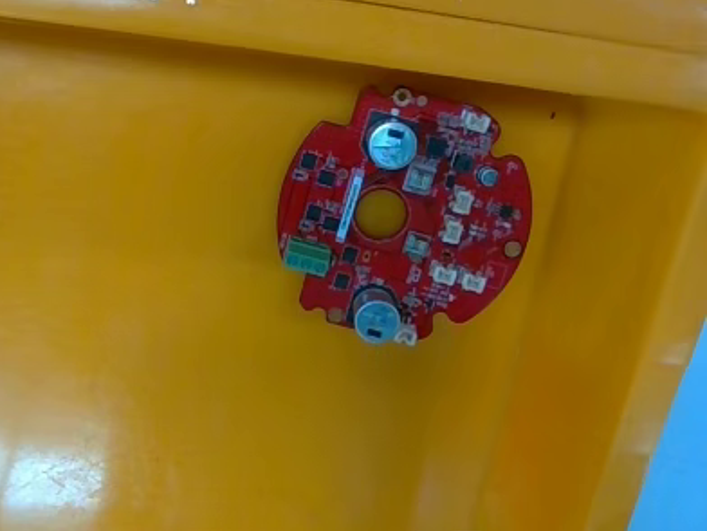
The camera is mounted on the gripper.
How wide must the gripper open to fit around the round red circuit board at 464,224? -> 92 millimeters
depth from camera for the round red circuit board at 464,224 -> 259 millimeters
